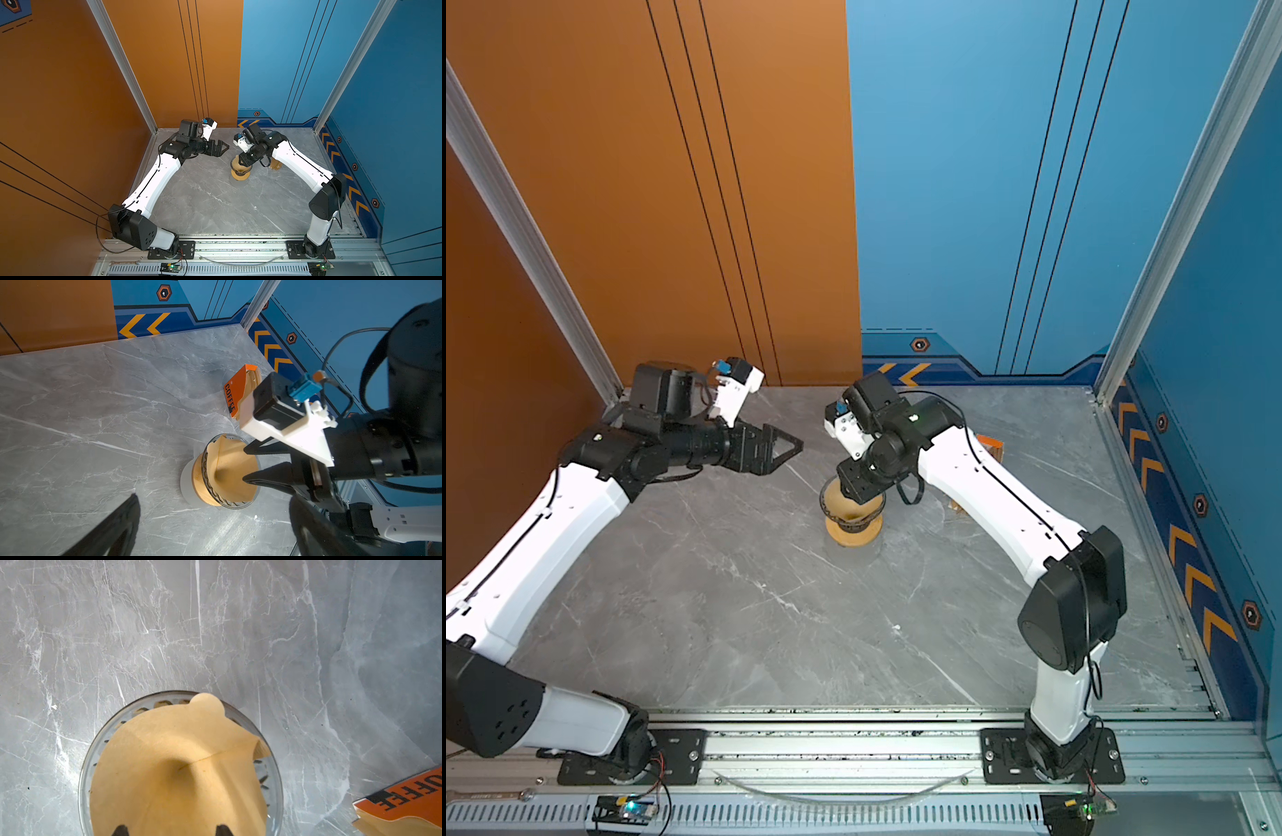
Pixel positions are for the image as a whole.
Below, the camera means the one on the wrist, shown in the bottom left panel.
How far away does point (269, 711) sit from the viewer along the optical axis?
29.1 centimetres

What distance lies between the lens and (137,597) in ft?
0.92

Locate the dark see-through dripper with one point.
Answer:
(84, 791)

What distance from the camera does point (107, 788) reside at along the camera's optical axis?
11.9 centimetres

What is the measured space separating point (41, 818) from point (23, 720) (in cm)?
12.4

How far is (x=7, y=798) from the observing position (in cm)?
25.0

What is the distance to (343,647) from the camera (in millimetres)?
303

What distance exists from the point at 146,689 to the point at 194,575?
0.15 meters

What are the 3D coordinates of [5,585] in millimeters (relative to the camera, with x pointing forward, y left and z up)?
(261, 290, 144)

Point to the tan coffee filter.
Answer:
[175, 791]

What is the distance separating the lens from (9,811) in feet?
0.82

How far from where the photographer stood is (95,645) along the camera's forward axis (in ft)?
0.89

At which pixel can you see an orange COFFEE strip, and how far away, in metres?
[439,809], 0.249 metres

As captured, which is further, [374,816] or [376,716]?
[376,716]

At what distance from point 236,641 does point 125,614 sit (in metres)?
0.14

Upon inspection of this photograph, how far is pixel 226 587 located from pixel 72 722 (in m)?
0.25

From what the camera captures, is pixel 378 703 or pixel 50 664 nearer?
pixel 50 664

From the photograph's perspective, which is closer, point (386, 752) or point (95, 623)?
point (95, 623)

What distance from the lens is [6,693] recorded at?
25.5 centimetres

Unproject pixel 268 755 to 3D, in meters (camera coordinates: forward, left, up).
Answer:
(0.122, -0.022, -0.028)
